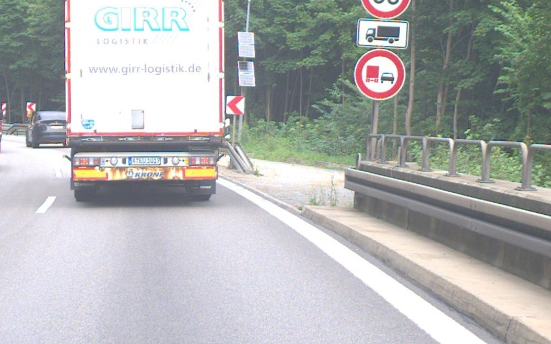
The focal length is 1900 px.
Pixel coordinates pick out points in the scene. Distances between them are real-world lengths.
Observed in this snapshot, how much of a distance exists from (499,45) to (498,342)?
5267 cm

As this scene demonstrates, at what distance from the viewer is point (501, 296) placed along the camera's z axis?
14.3m

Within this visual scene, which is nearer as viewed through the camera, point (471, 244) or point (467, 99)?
point (471, 244)

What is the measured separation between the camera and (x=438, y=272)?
646 inches

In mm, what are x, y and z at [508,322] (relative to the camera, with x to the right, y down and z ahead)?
(1585, 1019, 13032)

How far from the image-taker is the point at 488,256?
18.2 m

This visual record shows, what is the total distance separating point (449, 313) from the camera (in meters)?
14.4

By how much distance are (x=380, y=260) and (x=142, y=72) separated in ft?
36.3

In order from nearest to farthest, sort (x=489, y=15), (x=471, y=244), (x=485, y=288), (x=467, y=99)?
(x=485, y=288), (x=471, y=244), (x=489, y=15), (x=467, y=99)

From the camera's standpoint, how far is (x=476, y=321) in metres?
14.0

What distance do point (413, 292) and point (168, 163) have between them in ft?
47.2

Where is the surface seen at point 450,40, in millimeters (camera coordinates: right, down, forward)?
(6615, -4939, 71959)

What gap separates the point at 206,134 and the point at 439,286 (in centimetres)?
1394

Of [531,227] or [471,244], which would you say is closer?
[531,227]

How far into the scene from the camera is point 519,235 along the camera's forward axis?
15.8 meters

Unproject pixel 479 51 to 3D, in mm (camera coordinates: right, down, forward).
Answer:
(7354, -4342, 68866)

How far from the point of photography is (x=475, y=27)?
2548 inches

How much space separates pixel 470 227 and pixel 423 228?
11.5 feet

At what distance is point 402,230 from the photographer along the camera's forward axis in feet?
73.1

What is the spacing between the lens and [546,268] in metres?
15.5

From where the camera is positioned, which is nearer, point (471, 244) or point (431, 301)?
point (431, 301)

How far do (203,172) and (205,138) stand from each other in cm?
64

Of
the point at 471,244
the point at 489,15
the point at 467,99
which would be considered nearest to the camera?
the point at 471,244
